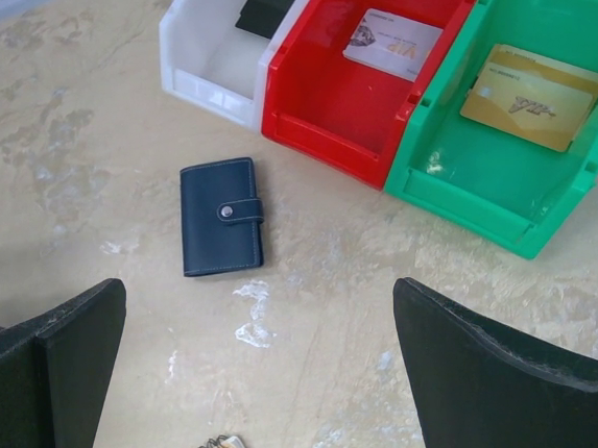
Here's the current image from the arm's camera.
1. To reach the white bin at (216, 56), which way would the green bin at (477, 175) need to slide across the image, right or left?
(A) left
(B) right
(A)
2. The red bin at (338, 105) stays where it is. Does the wallet need to be moved left or right to reach it?
(A) left
(B) right
(B)
3. Is the wallet small enough across to fit between gripper fingers set to 10 centimeters?
(A) Yes
(B) No
(A)
4. In the frame, which way do you look from the green bin at (477, 175) to find the white bin at (216, 56): down or up?
(A) down
(B) up
(B)
